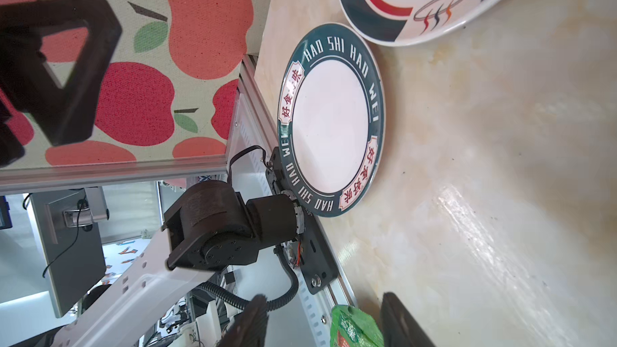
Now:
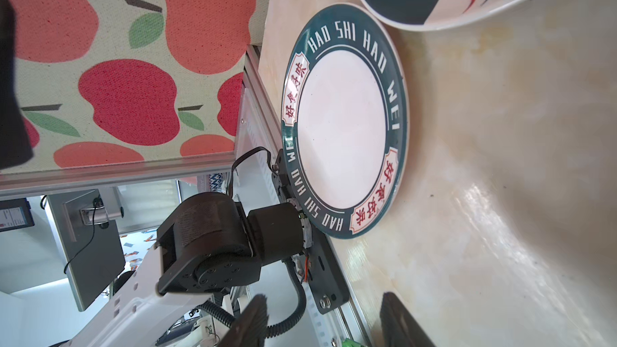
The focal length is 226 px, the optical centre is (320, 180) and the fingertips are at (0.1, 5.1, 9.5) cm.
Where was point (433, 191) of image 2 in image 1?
[404, 169]
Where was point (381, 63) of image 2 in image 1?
[364, 69]
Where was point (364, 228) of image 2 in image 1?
[351, 204]
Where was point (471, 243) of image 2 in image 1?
[432, 205]
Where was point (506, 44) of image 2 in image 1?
[450, 57]
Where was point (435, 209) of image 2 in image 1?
[406, 183]
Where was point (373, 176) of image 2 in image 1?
[358, 161]
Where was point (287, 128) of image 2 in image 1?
[283, 126]
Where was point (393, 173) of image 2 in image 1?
[374, 155]
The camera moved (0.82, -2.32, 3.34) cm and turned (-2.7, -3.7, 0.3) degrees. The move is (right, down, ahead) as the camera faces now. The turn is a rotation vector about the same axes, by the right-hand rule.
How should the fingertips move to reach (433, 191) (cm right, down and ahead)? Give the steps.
In image 1: (404, 169)
Lens distortion: small
Corrected for the turn = (404, 169) rotated by (2.7, 3.7, -0.3) degrees = (421, 157)
Parallax in y = 157 − 191 = -34 px
Pixels from centre = 157 − 180 = -23 px
Depth = (focal length × move down − pixels from centre × move ahead) ÷ parallax = (226 × (-2.32) − (-23) × 3.34) ÷ (-34) = (-524.32 − (-76.82)) ÷ (-34) = -447.5 ÷ (-34) = 13.2 cm
Right of the camera = (x − centre x) × depth ÷ focal length = (433 − 320) × 13.2 ÷ 226 = 6.6 cm
Down from the camera = (y − centre y) × depth ÷ focal length = (191 − 180) × 13.2 ÷ 226 = 0.6 cm
From the fingertips = (right, down, depth) − fingertips = (6.6, 0.6, 13.2) − (0.1, 5.1, 9.5) = (6.5, -4.5, 3.7) cm
Between the fingers? no
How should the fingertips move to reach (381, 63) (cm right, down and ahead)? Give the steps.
In image 1: (364, 69)
Lens distortion: small, but non-square pixels can throw off triangulation
Estimated depth ≈ 14.6 cm
Right of the camera ≈ 3.9 cm
Down from the camera ≈ -7.1 cm
From the fingertips = (right, down, depth) − fingertips = (3.9, -7.1, 14.6) − (0.1, 5.1, 9.5) = (3.8, -12.2, 5.1) cm
Between the fingers? no
